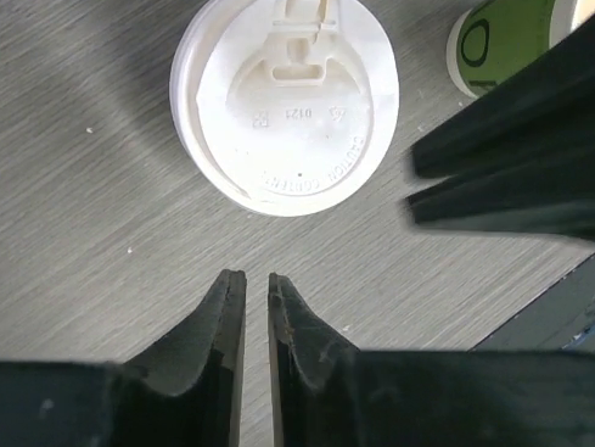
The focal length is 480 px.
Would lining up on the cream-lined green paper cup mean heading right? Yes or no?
yes
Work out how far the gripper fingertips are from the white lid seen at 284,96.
0.069 m
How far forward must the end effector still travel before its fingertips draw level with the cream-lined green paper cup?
0.159 m
